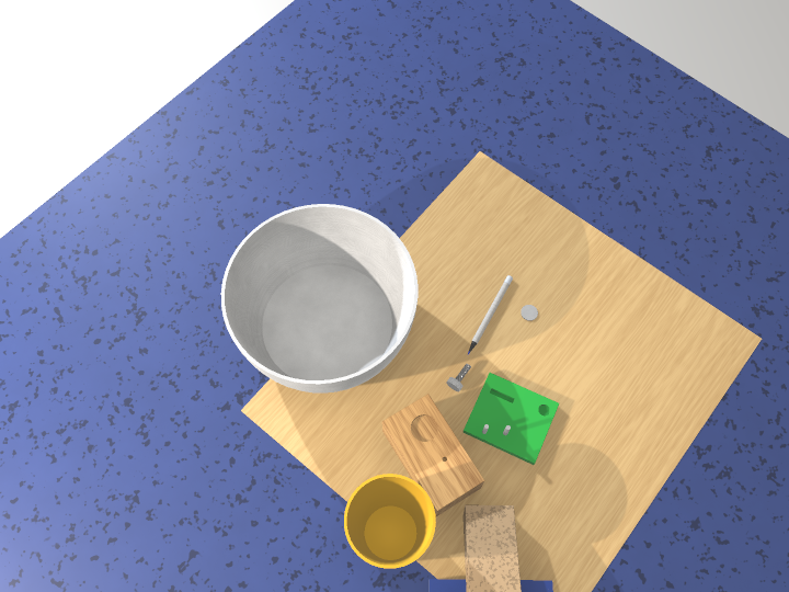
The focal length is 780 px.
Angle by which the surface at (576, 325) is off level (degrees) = 0
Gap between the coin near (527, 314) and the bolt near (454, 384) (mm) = 97
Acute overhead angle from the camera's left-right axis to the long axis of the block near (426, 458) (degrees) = 59
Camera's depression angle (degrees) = 66
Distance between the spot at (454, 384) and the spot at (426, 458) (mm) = 105
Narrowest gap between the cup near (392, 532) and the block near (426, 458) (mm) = 13
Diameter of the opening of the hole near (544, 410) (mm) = 14
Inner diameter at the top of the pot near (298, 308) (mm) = 214
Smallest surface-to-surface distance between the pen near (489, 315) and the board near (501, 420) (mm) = 34
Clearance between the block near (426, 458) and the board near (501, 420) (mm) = 18
